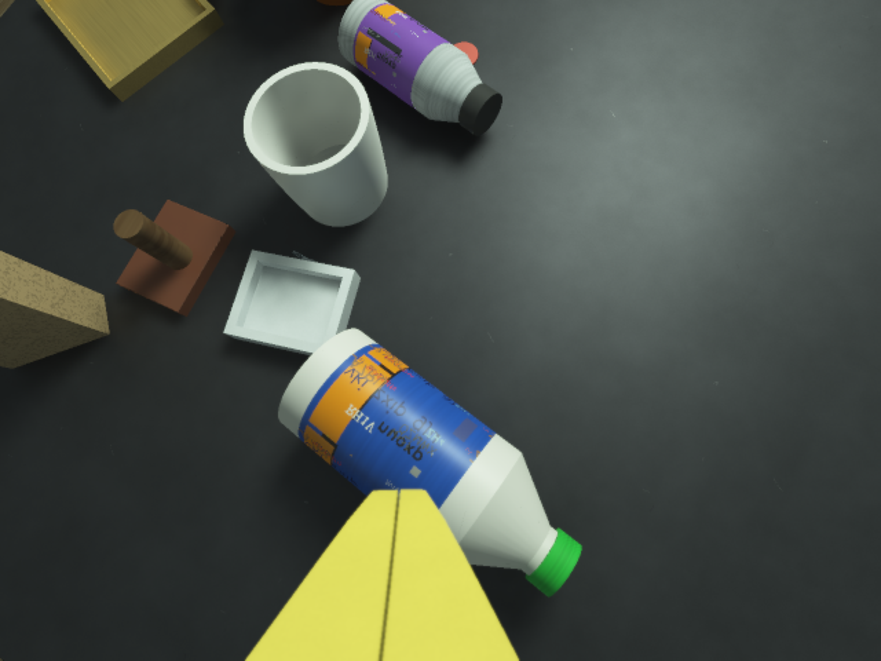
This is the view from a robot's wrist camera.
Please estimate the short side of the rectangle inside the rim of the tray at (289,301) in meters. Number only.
0.046
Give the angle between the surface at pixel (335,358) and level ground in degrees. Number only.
23
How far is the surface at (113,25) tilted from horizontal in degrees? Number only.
0
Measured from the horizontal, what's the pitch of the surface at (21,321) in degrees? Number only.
90
